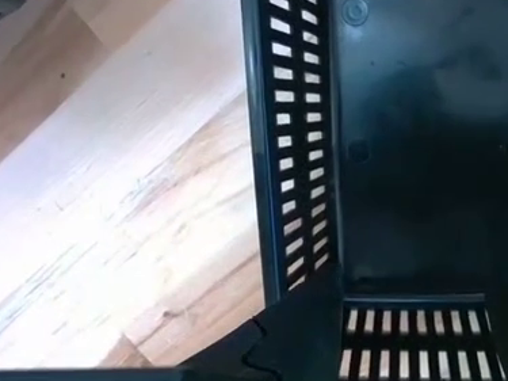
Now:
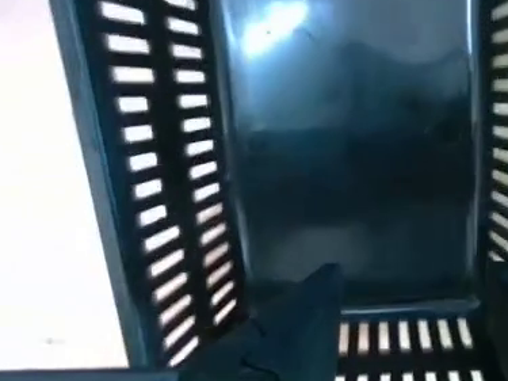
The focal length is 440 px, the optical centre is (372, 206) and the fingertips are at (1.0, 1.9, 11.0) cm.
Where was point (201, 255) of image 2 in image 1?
[312, 244]
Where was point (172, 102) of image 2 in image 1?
[302, 118]
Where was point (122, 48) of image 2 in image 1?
[280, 76]
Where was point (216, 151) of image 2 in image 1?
[325, 158]
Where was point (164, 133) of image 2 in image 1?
[297, 142]
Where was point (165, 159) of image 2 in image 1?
[297, 163]
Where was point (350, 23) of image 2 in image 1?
[439, 55]
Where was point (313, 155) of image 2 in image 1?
[402, 163]
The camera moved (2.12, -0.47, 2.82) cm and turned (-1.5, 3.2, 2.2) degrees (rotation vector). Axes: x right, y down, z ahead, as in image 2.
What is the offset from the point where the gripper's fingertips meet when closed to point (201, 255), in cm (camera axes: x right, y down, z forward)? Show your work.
Same point in image 1: (312, 244)
Lens distortion: small
With the camera's turn undone = (312, 244) rotated by (1.5, -3.2, -2.2) degrees = (288, 235)
Shift in x = 288 - 201 = 87 px
Pixels from centre = 288 - 372 = -84 px
Depth = (focal length * move right - pixels from centre * move ahead) / shift = (440 * 2.12 - (-84) * 2.82) / 87 = (932.8 - (-236.88)) / 87 = 1169.68 / 87 = 13.4 cm
Right of the camera = (x - centre x) * depth / focal length = (201 - 372) * 13.4 / 440 = -5.2 cm
Down from the camera = (y - centre y) * depth / focal length = (255 - 206) * 13.4 / 440 = 1.5 cm
From the fingertips = (right, down, depth) - fingertips = (-5.2, 1.5, 13.4) - (1.0, 1.9, 11.0) = (-6.2, -0.4, 2.4) cm
Between the fingers? no
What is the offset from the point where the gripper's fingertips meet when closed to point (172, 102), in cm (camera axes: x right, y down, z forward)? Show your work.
Same point in image 1: (302, 118)
Lens distortion: small
With the camera's turn undone = (302, 118) rotated by (1.5, -3.2, -2.2) degrees = (272, 108)
Shift in x = 272 - 172 = 100 px
Pixels from centre = 272 - 372 = -100 px
Depth = (focal length * move right - pixels from centre * move ahead) / shift = (440 * 2.12 - (-100) * 2.82) / 100 = (932.8 - (-282)) / 100 = 1214.8 / 100 = 12.1 cm
Right of the camera = (x - centre x) * depth / focal length = (172 - 372) * 12.1 / 440 = -5.5 cm
Down from the camera = (y - centre y) * depth / focal length = (102 - 206) * 12.1 / 440 = -2.9 cm
From the fingertips = (right, down, depth) - fingertips = (-5.5, -2.9, 12.1) - (1.0, 1.9, 11.0) = (-6.5, -4.8, 1.1) cm
Between the fingers? no
